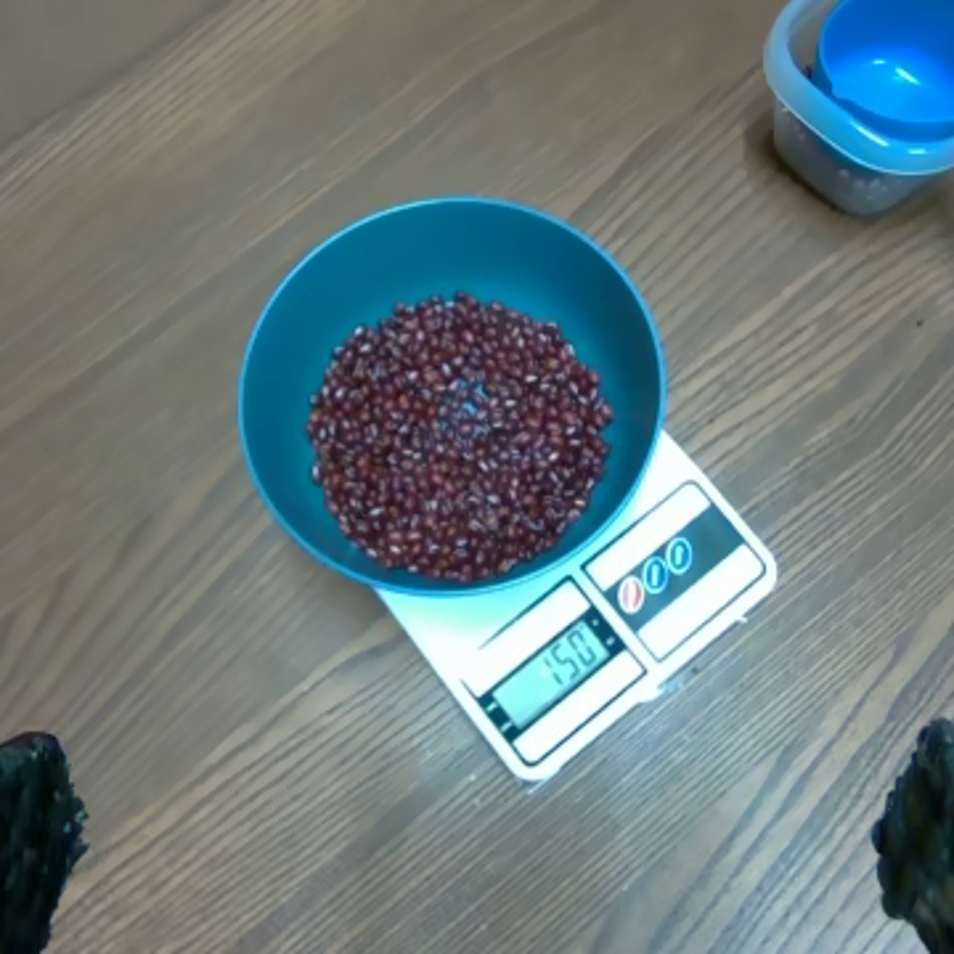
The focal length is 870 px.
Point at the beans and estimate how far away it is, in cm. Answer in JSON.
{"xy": [451, 435], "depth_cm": 38.7}
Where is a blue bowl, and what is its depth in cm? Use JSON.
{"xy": [276, 372], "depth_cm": 36.2}
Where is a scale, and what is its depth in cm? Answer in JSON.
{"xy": [698, 563], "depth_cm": 39.4}
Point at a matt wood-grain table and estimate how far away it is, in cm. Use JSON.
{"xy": [43, 292], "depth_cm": 48.3}
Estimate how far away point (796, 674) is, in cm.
39.4
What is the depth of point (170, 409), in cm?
45.5
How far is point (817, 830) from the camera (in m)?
0.374
